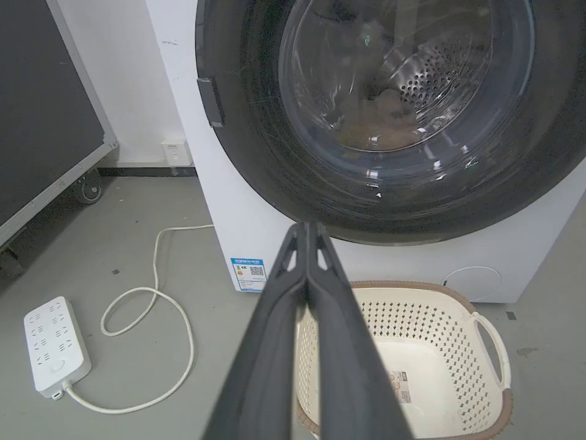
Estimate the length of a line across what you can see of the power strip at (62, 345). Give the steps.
Actual size ≈ 11.0 cm
Opposite edges: (29, 357), (82, 339)
Apparent size = √((82 − 29)² + (357 − 339)²) = 56 px
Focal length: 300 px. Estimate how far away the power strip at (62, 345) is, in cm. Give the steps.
Distance = focal length × actual size ÷ apparent size = 300 × 11.0 ÷ 56 = 58.9 cm
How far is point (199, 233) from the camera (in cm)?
89.9
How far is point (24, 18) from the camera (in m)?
0.736
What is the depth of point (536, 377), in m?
0.527
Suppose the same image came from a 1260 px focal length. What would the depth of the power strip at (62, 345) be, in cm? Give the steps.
Distance = focal length × actual size ÷ apparent size = 1260 × 11.0 ÷ 56 = 247.5 cm
